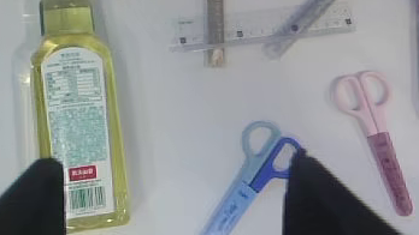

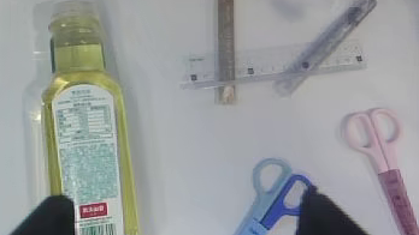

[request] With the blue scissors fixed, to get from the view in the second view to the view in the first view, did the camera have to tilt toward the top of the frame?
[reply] No.
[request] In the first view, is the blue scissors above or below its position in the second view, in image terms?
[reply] Above.
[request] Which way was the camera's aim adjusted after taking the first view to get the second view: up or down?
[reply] Up.
